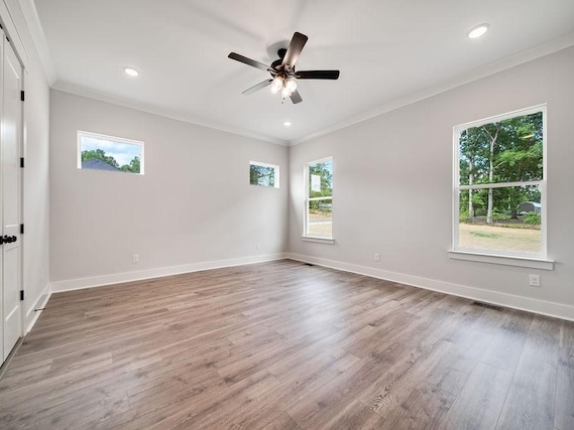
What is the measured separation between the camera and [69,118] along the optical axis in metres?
3.28

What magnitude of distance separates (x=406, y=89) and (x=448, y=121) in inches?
30.0

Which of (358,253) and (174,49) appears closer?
(174,49)

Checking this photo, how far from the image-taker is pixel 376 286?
12.2 feet

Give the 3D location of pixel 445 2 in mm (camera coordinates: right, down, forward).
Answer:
(1366, -1846, 2112)

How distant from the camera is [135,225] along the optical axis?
12.6ft

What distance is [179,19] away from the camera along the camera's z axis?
7.26 feet

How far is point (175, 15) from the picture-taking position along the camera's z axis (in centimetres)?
217

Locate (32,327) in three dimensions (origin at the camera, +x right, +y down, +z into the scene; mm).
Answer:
(-2459, 1090, 2178)

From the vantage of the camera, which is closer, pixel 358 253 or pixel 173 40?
pixel 173 40

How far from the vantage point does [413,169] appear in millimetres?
3816

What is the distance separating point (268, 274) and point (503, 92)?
4177mm

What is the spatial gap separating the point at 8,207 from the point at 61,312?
142 cm

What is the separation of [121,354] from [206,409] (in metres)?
0.98

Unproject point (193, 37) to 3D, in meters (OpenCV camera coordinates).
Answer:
(-0.99, -1.86, 2.44)

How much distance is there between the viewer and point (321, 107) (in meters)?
4.10

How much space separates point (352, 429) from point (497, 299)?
2877 millimetres

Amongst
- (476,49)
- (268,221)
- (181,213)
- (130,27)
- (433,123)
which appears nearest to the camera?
(130,27)

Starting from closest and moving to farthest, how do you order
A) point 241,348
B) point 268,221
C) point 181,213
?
point 241,348
point 181,213
point 268,221

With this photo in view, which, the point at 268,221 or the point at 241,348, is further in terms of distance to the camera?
the point at 268,221

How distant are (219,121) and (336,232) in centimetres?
327

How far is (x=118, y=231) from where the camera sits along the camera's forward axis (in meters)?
3.69

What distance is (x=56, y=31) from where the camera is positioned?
2294 millimetres
